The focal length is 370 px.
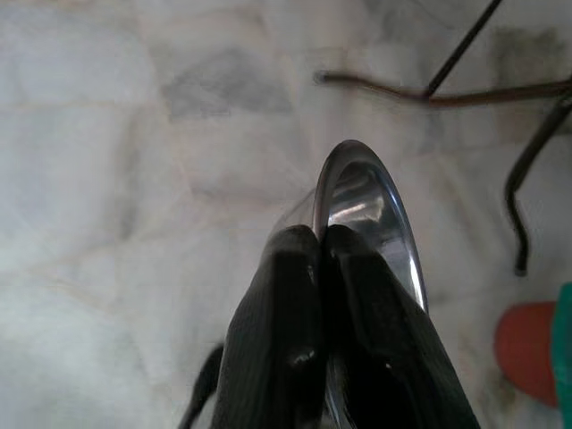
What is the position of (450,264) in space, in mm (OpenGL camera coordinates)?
(355, -110, -799)

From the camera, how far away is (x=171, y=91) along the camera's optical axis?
2.344 ft

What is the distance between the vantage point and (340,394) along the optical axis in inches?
2.70

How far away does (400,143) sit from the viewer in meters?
0.809

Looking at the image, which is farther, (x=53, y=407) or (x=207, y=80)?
(x=207, y=80)

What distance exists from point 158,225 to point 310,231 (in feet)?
1.977

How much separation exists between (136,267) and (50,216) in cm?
16.5

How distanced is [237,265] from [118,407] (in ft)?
0.962

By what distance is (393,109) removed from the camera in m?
0.820

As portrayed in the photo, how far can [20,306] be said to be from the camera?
1.880 feet

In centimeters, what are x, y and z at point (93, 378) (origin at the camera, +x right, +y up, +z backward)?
(-31.5, -26.3, -57.6)

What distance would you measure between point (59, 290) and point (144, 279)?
0.433 ft

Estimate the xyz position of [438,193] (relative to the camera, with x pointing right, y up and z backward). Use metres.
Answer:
(0.331, 0.046, -0.809)

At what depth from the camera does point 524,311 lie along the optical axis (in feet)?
2.585

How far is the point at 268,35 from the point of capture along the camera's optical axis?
2.606ft

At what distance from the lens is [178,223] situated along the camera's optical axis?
65.2cm

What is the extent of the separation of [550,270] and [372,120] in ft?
1.820

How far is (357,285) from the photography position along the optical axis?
67 mm

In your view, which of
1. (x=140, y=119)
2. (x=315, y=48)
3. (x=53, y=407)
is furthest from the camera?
(x=315, y=48)

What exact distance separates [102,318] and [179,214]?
0.212m

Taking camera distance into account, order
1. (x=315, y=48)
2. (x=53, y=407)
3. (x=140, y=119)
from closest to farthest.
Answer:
(x=53, y=407)
(x=140, y=119)
(x=315, y=48)

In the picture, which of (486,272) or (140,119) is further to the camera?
(486,272)

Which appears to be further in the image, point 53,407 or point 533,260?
point 533,260
